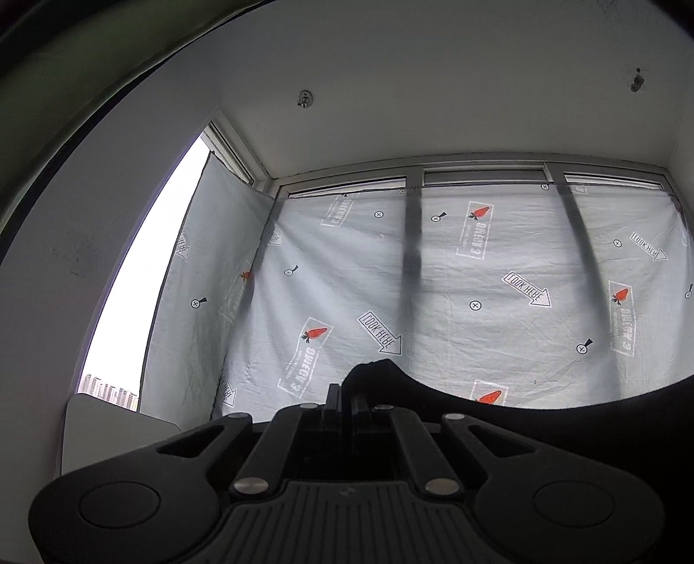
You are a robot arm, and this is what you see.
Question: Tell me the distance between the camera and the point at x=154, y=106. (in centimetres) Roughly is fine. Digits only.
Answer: 50

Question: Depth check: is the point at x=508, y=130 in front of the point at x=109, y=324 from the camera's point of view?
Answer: No

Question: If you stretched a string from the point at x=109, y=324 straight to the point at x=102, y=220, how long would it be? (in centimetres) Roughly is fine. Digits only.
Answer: 21

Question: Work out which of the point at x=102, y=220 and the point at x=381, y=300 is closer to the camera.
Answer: point at x=102, y=220

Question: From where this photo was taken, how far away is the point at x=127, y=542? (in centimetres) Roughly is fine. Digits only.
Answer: 4

